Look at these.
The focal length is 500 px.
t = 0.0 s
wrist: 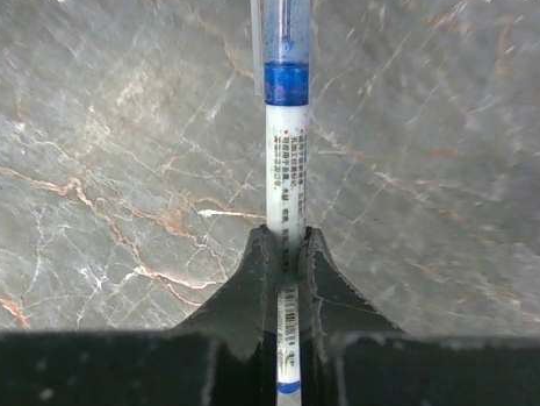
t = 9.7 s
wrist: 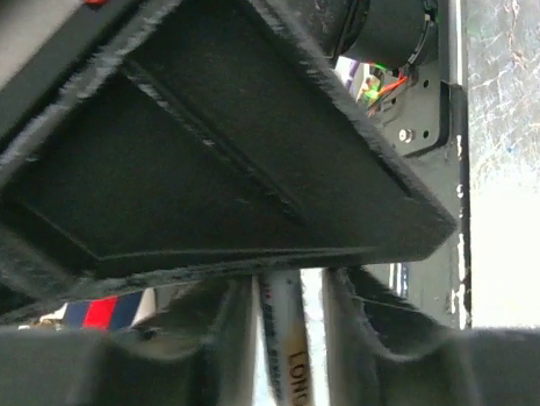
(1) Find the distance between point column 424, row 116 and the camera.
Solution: 14.3in
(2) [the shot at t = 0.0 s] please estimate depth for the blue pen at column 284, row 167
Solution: 5.3in
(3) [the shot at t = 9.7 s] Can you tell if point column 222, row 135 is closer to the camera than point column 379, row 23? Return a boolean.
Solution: true
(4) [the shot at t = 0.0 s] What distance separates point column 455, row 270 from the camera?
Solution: 8.5in
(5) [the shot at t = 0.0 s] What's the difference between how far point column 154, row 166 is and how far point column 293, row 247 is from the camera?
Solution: 3.5in
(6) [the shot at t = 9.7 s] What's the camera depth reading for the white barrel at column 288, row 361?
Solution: 5.1in
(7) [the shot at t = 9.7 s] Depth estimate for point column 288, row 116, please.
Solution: 3.7in
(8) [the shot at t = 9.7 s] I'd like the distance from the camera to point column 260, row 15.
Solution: 3.2in
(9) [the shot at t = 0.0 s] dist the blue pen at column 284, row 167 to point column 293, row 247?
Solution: 0.8in
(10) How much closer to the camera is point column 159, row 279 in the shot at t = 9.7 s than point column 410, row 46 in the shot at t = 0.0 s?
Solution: 4.1in
